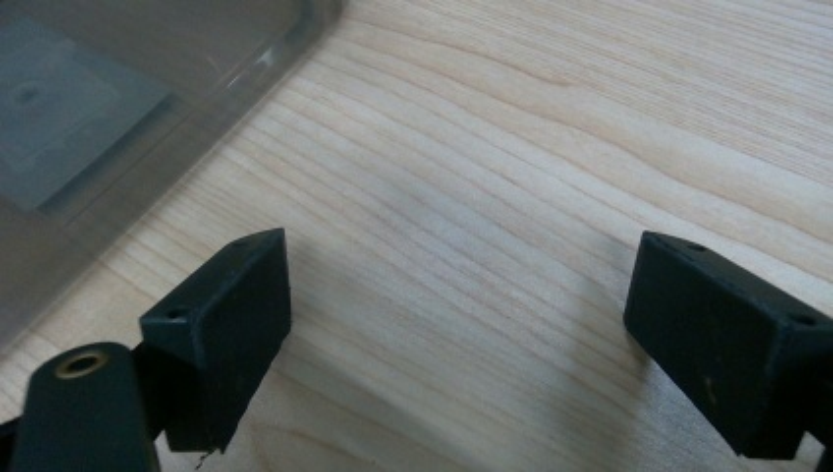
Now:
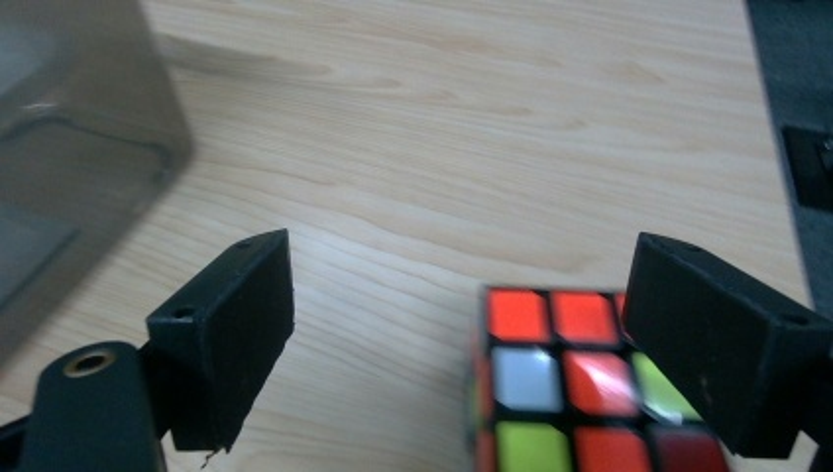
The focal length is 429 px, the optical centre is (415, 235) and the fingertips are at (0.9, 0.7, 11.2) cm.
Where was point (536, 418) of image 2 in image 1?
out of view
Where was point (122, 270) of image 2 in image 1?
[235, 170]
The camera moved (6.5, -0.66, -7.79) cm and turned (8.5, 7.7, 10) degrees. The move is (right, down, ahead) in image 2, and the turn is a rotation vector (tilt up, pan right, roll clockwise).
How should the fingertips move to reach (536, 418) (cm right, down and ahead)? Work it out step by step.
In image 1: out of view, so can't triangulate
Estimated depth ~ 10.3 cm
Right of the camera = (x - centre x) * depth / focal length = (536 - 415) * 10.3 / 429 = 2.9 cm
Down from the camera = (y - centre y) * depth / focal length = (418 - 235) * 10.3 / 429 = 4.4 cm
From the fingertips = (right, down, depth) - fingertips = (2.9, 4.4, 10.3) - (0.9, 0.7, 11.2) = (2.0, 3.7, -0.9) cm
Between the fingers? no
